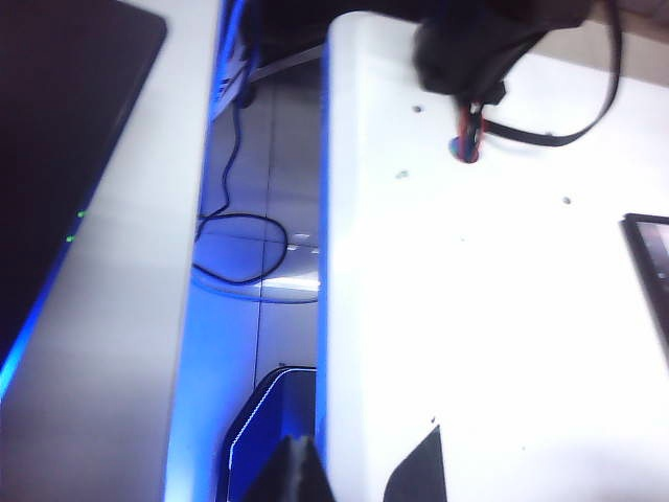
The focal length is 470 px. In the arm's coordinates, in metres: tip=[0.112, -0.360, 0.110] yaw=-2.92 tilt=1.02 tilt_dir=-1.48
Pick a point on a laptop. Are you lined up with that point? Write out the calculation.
Laptop: at (77, 58)
Going straight down, the gripper lands at: (260, 474)
Offset right in the picture ≈ -0.078 m
Offset up in the picture ≈ 0.120 m
Picture right, in the arm's axes = (cos(yaw), sin(yaw)) = (cos(-2.92), sin(-2.92)) = (-0.976, -0.220)
Picture up, in the arm's axes = (-sin(yaw), cos(yaw)) = (0.220, -0.976)
Move = offset right × picture right + offset up × picture up = -0.078 × (-0.976, -0.220) + 0.120 × (0.220, -0.976) = (0.103, -0.100) m
New position = tip + move = (0.112, -0.360) + (0.103, -0.100) = (0.215, -0.460) m
Distance to move = √(0.103² + (-0.100)²) = 0.144 m
Lined up (within 0.02 m)? 0.144 ≥ 0.02, so no
